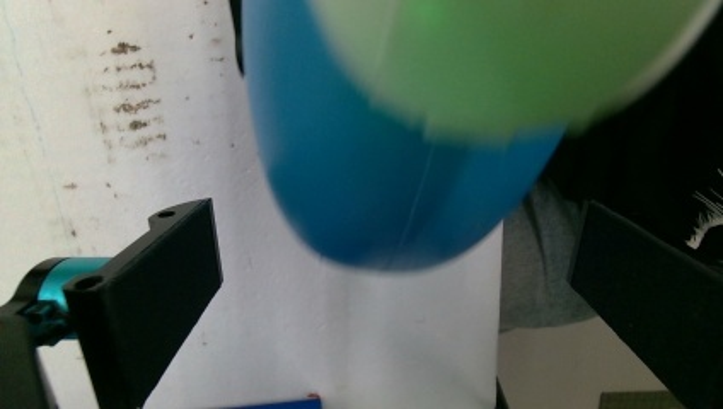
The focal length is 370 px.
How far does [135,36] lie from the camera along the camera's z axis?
22.2 centimetres

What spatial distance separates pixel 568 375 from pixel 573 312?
778 millimetres

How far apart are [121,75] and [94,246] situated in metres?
0.115

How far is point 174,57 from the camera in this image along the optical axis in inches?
8.89

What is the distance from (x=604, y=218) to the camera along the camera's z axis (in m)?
0.086

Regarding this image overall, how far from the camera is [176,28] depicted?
0.222m

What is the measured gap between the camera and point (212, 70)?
229 millimetres

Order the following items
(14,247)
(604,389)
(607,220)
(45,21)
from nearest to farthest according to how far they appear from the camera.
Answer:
(607,220), (45,21), (14,247), (604,389)

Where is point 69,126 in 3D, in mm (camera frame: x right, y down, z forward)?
(-184, -49, 230)

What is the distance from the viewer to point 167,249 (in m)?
0.075

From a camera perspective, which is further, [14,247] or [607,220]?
[14,247]

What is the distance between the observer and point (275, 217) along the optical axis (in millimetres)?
254

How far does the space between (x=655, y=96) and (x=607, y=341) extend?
3.135ft

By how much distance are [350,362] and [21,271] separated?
0.777 ft

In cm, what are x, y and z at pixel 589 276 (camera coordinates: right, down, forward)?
(5.7, 1.8, 9.2)

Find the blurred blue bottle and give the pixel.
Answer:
(384, 171)

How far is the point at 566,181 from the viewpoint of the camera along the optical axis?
351mm

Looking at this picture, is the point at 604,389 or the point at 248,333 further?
the point at 604,389
